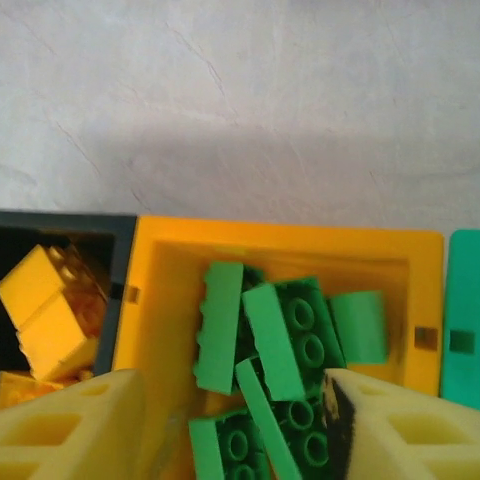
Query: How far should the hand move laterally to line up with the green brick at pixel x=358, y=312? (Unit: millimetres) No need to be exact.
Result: Right by 52 millimetres
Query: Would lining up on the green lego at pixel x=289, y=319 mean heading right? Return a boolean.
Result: True
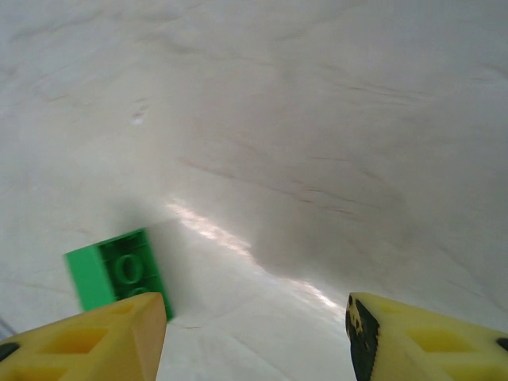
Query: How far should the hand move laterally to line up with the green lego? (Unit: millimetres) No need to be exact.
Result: Left by 60 millimetres
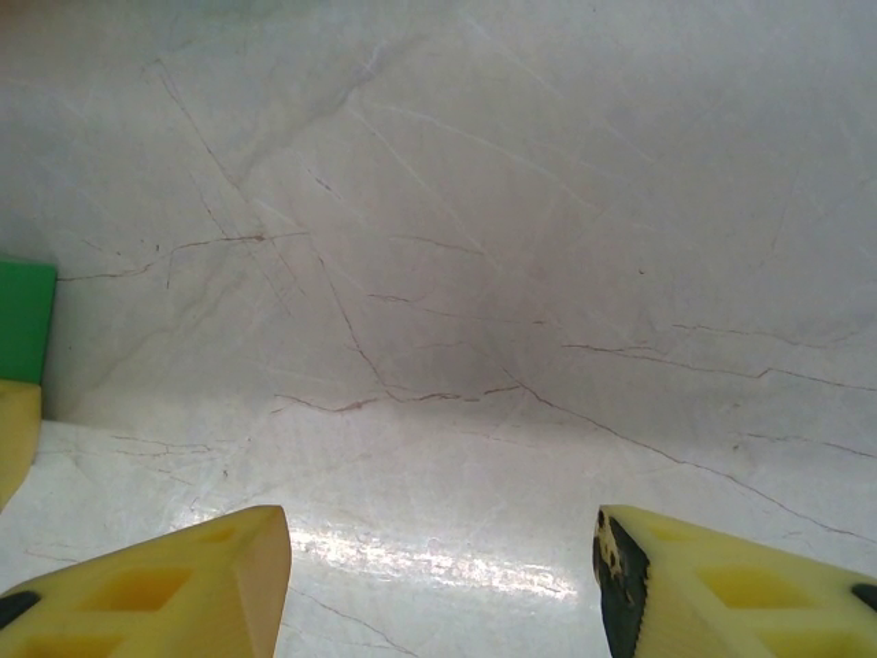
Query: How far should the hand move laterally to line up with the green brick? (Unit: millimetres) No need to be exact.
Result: Left by 117 millimetres
